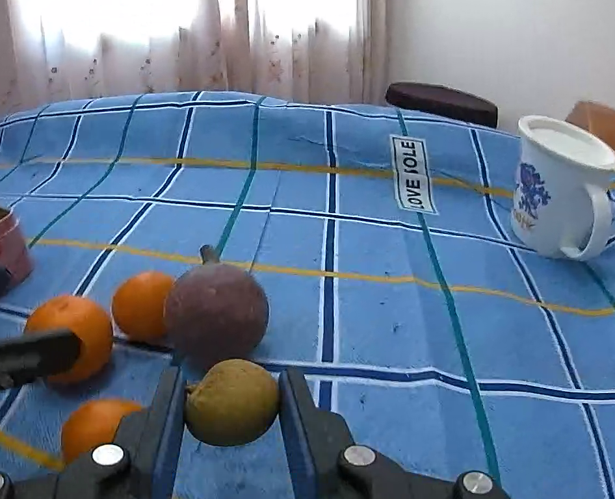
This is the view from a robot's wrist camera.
What's the distance from my viewpoint to the blue checked cloth seen at (354,244)?
286 millimetres

Give me the range from the camera to the spot at pixel (311,312).
222 millimetres

Tell me the distance from the viewpoint to the flowered mug seen at (556,191).
271 millimetres

Work out whether the spot at pixel (491,69) or the spot at pixel (480,230) is the more distant one.
the spot at pixel (491,69)

Which one is deeper in the image, the spot at pixel (214,73) or the spot at pixel (223,436)?
the spot at pixel (214,73)

How far is the spot at pixel (214,73) to the blue checked cloth seen at (354,244)?
1301 millimetres

Which one is more distant from the lens: the spot at pixel (209,267) or the spot at pixel (278,115)?
the spot at pixel (278,115)

